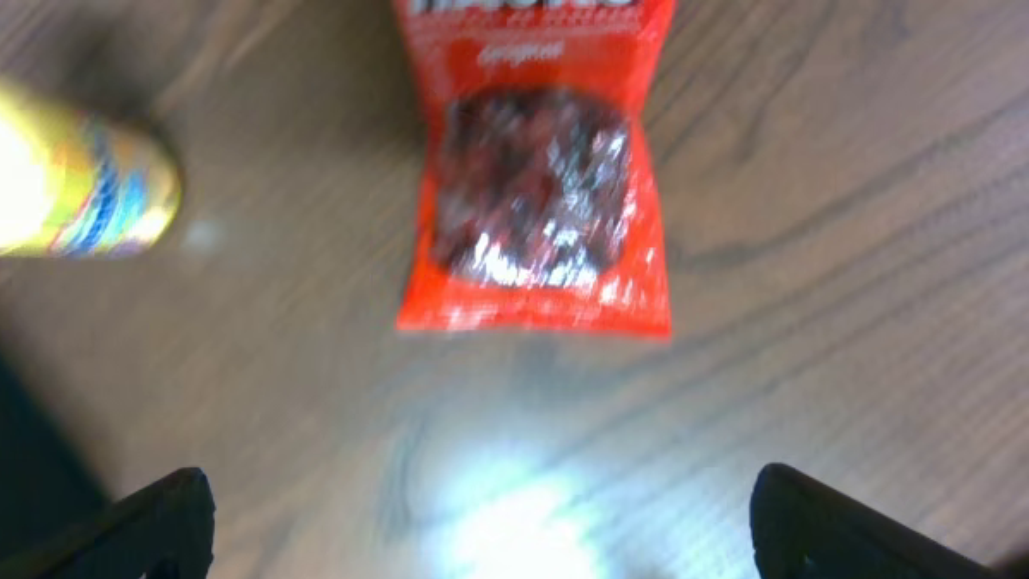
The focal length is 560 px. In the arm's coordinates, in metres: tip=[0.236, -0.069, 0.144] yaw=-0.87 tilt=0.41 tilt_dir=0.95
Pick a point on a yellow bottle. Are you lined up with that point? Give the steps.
Yellow bottle: pixel (54, 186)
Going straight down, the gripper lands at: (512, 373)
Error right in the picture ≈ -0.154 m
Error up in the picture ≈ 0.072 m
Picture right, in the arm's axes = (cos(yaw), sin(yaw)) = (cos(-0.87), sin(-0.87)) = (0.645, -0.764)
Picture up, in the arm's axes = (-sin(yaw), cos(yaw)) = (0.764, 0.645)
Move = error right × picture right + error up × picture up = -0.154 × (0.645, -0.764) + 0.072 × (0.764, 0.645) = (-0.044, 0.164) m
Goal = tip + move = (0.236, -0.069) + (-0.044, 0.164) = (0.192, 0.095) m
Distance to move = √((-0.044)² + 0.164²) = 0.170 m
Lined up (within 0.02 m)? 0.170 ≥ 0.02, so no
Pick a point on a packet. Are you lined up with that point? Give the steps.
Packet: pixel (538, 256)
Going straight down, the gripper lands at: (512, 373)
Error right in the picture ≈ 0.011 m
Error up in the picture ≈ 0.051 m
Picture right, in the arm's axes = (cos(yaw), sin(yaw)) = (cos(-0.87), sin(-0.87)) = (0.645, -0.764)
Picture up, in the arm's axes = (-sin(yaw), cos(yaw)) = (0.764, 0.645)
Move = error right × picture right + error up × picture up = 0.011 × (0.645, -0.764) + 0.051 × (0.764, 0.645) = (0.046, 0.024) m
Goal = tip + move = (0.236, -0.069) + (0.046, 0.024) = (0.282, -0.045) m
Distance to move = √(0.046² + 0.024²) = 0.052 m
Lined up (within 0.02 m)? 0.052 ≥ 0.02, so no
